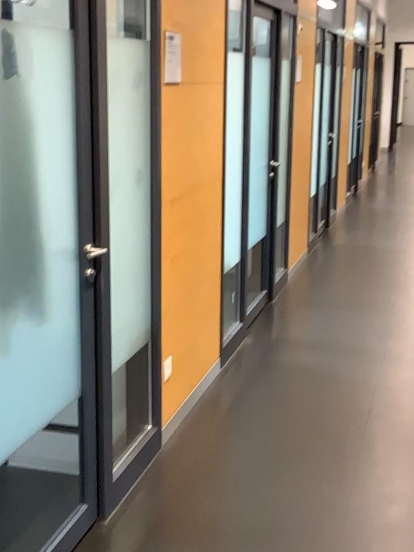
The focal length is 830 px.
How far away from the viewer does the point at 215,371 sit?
14.6 ft

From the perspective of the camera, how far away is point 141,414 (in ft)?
11.9

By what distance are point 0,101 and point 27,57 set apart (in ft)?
0.78

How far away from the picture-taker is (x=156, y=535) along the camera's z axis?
3000mm

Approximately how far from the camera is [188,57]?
3.73 m

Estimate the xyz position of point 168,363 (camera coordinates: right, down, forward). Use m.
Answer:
(-0.18, 0.40, 3.85)

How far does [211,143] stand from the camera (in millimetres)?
4020

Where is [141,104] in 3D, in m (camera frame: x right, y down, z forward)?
(-0.26, -0.69, 3.30)

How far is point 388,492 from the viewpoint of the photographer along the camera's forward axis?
3.32 m

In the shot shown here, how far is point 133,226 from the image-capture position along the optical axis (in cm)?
330

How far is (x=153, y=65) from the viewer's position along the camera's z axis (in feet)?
11.0

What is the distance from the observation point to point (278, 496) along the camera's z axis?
3.28 metres

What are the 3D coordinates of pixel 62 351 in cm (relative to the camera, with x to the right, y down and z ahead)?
(-48, 25, 277)
